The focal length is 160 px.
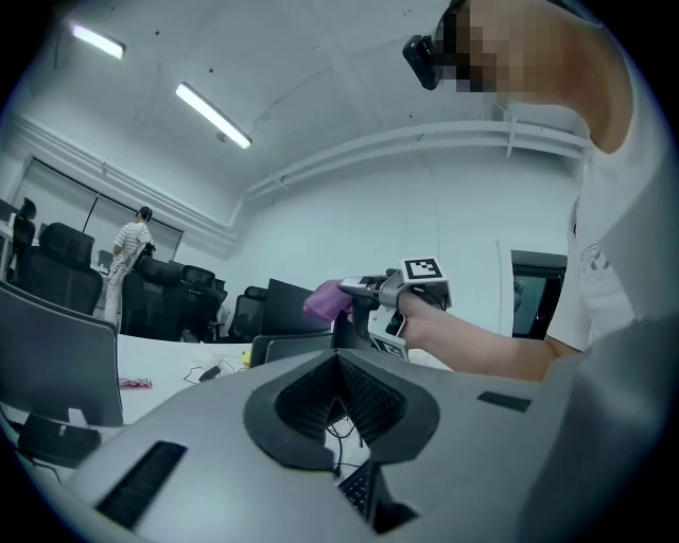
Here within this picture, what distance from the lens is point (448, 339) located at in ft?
0.515

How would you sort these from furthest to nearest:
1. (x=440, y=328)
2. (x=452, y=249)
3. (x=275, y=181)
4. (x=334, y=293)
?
(x=275, y=181) → (x=452, y=249) → (x=334, y=293) → (x=440, y=328)

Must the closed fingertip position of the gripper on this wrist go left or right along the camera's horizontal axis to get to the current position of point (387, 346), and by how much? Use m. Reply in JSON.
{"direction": "right", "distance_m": 0.057}

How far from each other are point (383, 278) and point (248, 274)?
289.0cm

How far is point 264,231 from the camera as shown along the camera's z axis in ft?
9.145

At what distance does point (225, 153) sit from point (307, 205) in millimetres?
2037

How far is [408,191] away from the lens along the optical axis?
5.238 feet

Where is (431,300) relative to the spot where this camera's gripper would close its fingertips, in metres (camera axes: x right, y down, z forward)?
(0.139, -0.007, 0.118)

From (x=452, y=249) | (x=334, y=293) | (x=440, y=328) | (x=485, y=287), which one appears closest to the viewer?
(x=440, y=328)

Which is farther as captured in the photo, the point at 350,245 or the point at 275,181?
the point at 275,181

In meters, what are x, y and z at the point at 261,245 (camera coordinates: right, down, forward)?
(-1.358, -0.458, 2.702)

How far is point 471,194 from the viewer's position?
1227 mm

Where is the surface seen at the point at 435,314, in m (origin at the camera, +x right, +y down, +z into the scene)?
(0.129, 0.057, 0.188)

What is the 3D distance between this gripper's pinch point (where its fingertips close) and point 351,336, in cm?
30.9

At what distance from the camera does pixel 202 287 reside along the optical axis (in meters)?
1.155

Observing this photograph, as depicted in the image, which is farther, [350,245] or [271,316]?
[350,245]

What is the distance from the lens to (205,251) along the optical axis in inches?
106.99

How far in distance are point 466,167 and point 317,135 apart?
2.069 m

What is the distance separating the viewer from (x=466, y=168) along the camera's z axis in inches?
51.48

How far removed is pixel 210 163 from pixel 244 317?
10.161ft

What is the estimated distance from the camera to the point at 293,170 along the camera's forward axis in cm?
206.3

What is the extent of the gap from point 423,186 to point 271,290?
1821 millimetres

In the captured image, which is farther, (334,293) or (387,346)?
(334,293)

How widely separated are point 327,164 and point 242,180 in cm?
234.9

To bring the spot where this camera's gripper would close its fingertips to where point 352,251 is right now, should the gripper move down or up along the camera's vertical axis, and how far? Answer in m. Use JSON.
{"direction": "up", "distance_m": 0.263}

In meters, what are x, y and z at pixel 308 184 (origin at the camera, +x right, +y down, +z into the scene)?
(-0.508, -1.524, 2.578)

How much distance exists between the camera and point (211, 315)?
1.280m
